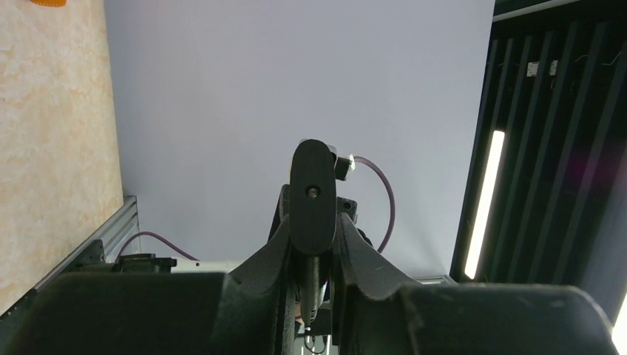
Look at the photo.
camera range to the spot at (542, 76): 224 cm
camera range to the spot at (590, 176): 192 cm
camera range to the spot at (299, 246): 9 cm
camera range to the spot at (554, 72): 225 cm
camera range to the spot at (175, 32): 72 cm
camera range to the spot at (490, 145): 274 cm
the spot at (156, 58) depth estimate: 72 cm
